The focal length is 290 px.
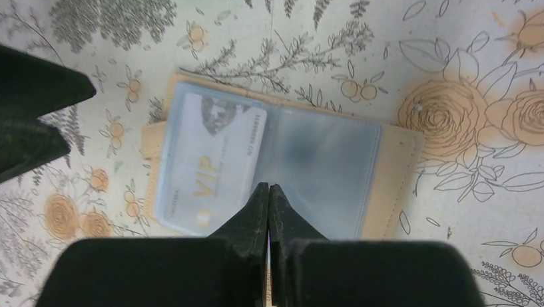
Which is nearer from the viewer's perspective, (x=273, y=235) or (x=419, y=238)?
(x=273, y=235)

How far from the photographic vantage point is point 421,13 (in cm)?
14.6

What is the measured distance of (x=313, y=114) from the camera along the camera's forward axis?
0.17 m

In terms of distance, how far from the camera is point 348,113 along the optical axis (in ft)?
0.53

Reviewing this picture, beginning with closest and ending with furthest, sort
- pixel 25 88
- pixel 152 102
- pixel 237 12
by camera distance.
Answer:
1. pixel 25 88
2. pixel 237 12
3. pixel 152 102

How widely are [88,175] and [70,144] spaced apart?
30 mm

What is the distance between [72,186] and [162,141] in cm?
10.8

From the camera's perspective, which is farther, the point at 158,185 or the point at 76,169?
the point at 76,169

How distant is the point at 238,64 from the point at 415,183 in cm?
12.4

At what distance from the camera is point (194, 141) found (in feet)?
0.59

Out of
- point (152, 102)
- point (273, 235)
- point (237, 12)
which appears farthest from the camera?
point (152, 102)

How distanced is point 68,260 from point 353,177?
0.15 m

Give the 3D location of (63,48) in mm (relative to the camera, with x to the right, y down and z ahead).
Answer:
(-167, -84, 228)

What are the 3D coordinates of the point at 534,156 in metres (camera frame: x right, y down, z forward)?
(0.124, 0.001, 0.135)

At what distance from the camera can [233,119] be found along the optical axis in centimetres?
17.1

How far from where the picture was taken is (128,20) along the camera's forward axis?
0.674 feet

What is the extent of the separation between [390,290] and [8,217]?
35.2cm

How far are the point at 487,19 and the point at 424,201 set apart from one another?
0.307 ft

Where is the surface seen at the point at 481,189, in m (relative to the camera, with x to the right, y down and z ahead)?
(0.105, 0.018, 0.143)

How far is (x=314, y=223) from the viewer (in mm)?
165

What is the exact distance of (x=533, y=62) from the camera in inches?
5.24

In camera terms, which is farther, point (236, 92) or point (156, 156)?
point (156, 156)

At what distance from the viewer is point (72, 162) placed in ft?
0.76
